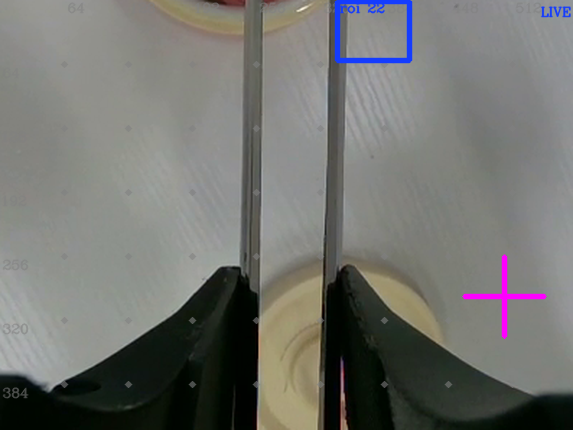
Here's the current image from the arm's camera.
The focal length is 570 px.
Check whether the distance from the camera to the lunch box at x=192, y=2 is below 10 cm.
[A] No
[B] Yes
[A]
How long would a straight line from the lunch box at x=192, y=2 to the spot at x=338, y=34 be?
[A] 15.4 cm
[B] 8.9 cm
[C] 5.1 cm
[B]
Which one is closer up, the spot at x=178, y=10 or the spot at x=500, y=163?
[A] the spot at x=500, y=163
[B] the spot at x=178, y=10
[B]
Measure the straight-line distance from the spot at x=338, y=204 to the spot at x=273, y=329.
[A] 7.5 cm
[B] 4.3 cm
[A]
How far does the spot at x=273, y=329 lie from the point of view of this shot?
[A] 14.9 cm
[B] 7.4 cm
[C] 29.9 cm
[C]
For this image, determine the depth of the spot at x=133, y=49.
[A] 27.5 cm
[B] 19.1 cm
[A]
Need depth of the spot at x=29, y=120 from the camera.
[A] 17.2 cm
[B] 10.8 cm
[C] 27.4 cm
[C]
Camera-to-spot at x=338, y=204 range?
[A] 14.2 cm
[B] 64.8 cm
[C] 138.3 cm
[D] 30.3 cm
[D]
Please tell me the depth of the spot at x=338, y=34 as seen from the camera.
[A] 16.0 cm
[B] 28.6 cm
[B]
